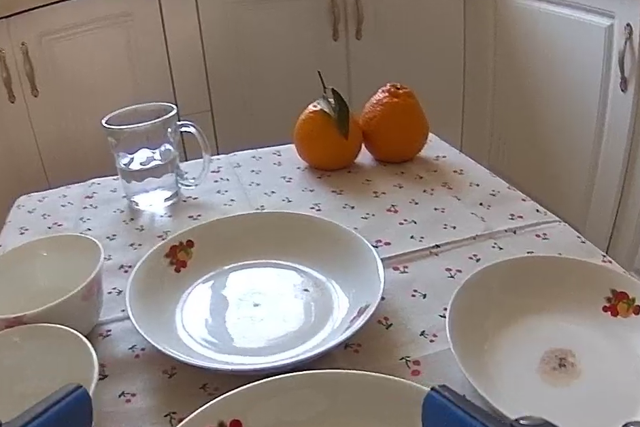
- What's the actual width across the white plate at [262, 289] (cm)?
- approx. 17.6cm
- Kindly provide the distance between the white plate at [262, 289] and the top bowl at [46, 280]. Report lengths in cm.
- approx. 17.1cm
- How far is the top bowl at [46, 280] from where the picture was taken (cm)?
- approx. 37.8cm
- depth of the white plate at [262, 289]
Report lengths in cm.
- approx. 38.6cm
